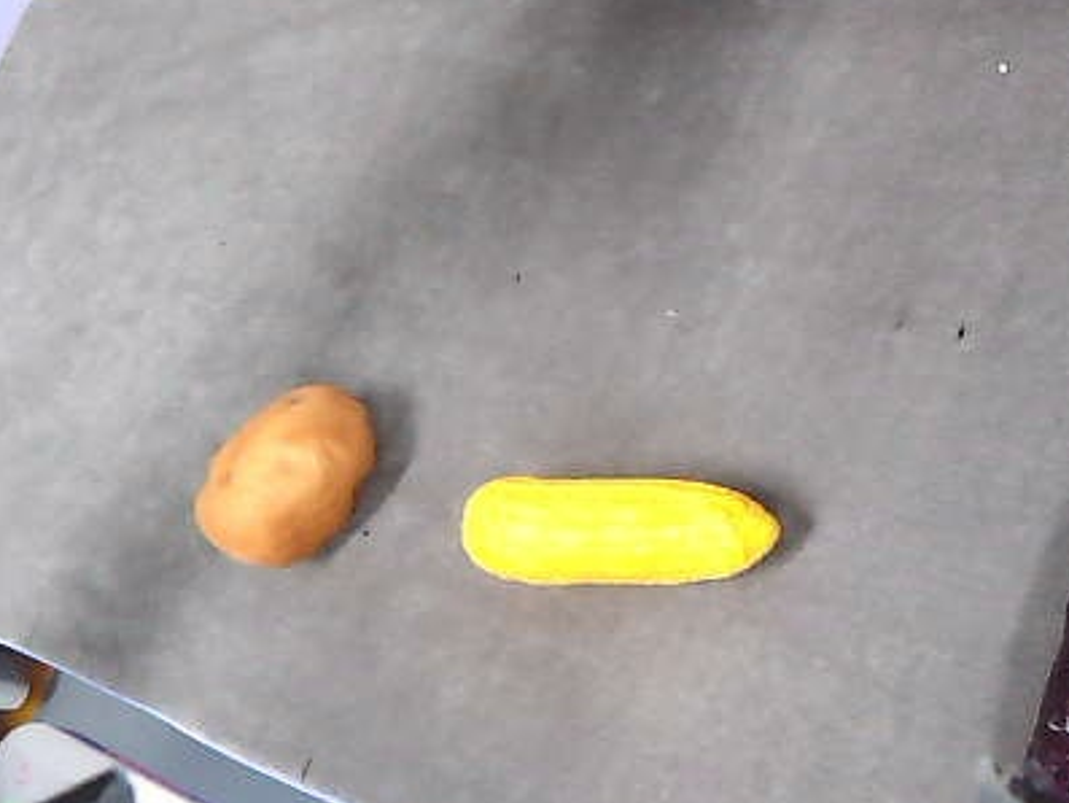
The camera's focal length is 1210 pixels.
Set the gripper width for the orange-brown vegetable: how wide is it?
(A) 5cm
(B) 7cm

(B) 7cm

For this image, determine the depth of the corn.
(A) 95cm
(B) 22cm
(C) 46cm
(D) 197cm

(C) 46cm

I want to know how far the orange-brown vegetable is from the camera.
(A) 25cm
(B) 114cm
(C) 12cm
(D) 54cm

(D) 54cm

